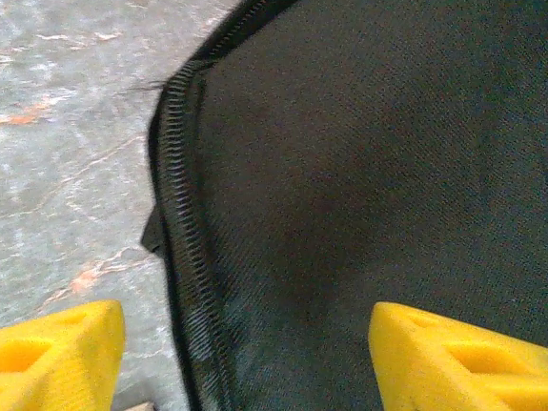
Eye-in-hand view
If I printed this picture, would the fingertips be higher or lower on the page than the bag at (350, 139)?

lower

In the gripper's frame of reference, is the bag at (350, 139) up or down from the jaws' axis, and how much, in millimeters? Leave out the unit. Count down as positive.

-36

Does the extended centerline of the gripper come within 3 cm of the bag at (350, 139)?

no

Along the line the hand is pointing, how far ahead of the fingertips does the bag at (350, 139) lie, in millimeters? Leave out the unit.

33

